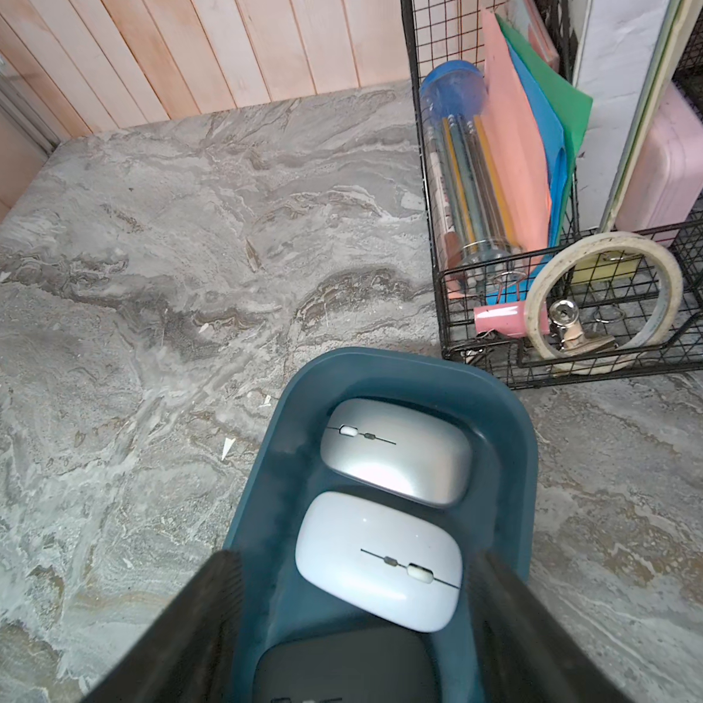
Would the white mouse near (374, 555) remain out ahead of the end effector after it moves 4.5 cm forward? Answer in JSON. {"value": true}
